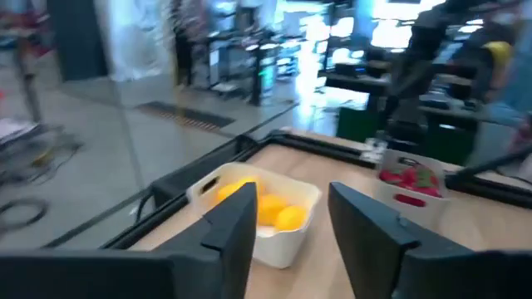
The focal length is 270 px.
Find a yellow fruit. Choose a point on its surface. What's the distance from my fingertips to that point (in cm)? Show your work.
Where the fingertips would meet: pixel (293, 199), depth ≈ 11.0 cm
Yellow fruit: pixel (272, 203), depth ≈ 47.5 cm
Ahead = object depth - fingertip depth = 47.5 - 11.0 = 36.5 cm
Right of the fingertips ≈ -0.3 cm
Down from the fingertips ≈ 7.2 cm
Distance = √(ahead² + right² + down²) = √(36.5² + (-0.3)² + 7.2²) = 37.2 cm
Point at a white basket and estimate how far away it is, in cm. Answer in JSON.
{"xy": [278, 244], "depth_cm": 38.3}
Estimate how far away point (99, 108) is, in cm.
352.3
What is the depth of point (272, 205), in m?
0.473
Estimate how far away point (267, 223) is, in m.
0.474
